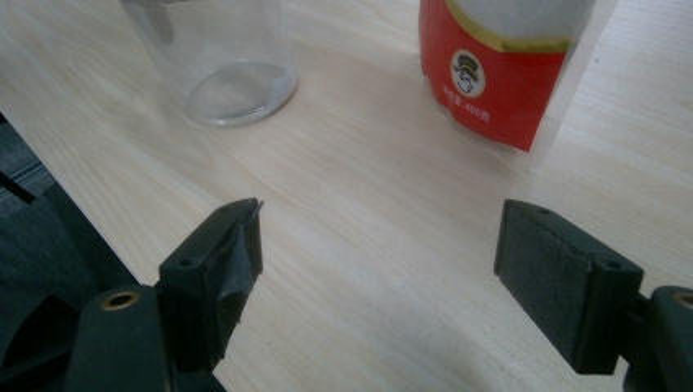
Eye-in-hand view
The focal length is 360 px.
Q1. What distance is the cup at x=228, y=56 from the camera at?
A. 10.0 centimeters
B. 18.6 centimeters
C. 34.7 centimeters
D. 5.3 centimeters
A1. B

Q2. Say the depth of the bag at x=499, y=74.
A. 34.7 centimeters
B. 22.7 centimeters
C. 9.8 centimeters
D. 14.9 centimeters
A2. D

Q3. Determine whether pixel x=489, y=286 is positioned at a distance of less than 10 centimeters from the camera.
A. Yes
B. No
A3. B

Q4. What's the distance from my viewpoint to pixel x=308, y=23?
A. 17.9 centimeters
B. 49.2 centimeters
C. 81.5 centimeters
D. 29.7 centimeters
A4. D

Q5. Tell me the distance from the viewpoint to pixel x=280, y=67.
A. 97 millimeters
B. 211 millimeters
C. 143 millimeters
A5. B

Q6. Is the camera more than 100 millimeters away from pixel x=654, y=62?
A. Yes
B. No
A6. A

